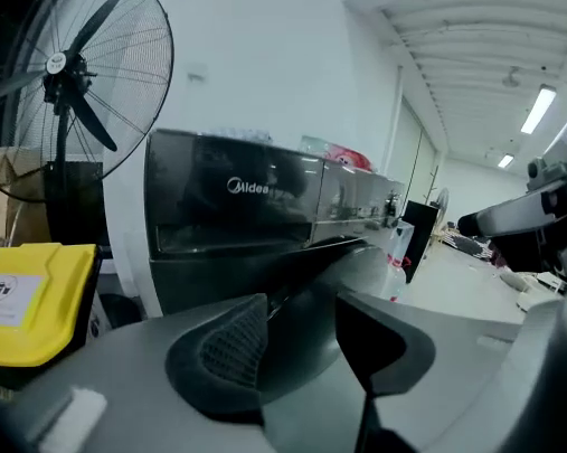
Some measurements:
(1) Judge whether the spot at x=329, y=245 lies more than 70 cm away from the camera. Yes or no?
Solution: no
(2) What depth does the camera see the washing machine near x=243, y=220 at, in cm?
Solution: 18.9 cm
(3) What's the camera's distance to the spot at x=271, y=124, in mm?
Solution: 877 mm
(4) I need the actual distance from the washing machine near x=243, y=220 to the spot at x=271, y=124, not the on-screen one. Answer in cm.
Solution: 90.0 cm
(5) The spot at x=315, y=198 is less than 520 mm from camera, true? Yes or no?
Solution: yes
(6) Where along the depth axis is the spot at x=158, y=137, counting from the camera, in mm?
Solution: 121 mm
